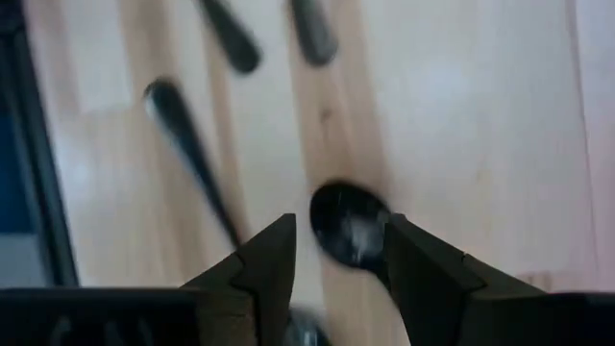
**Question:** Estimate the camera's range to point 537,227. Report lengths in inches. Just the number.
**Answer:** 6

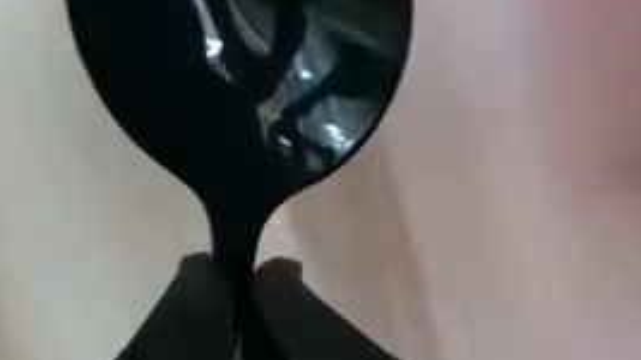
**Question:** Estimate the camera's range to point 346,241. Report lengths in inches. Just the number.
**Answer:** 6

